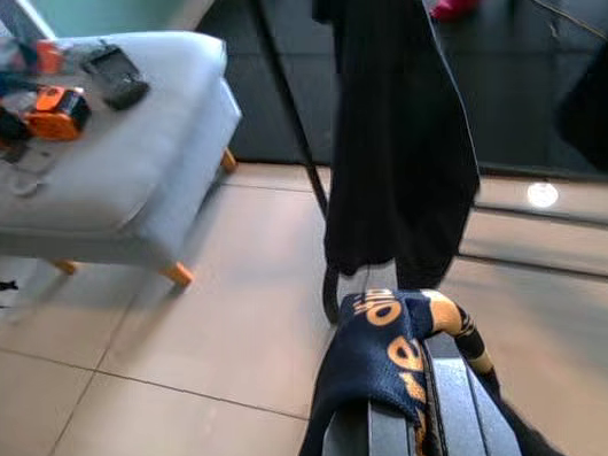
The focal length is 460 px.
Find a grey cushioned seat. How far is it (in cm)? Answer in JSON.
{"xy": [126, 151], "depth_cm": 82.0}
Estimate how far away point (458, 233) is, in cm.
62.6
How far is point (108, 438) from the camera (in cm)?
91.7
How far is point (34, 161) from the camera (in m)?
0.826
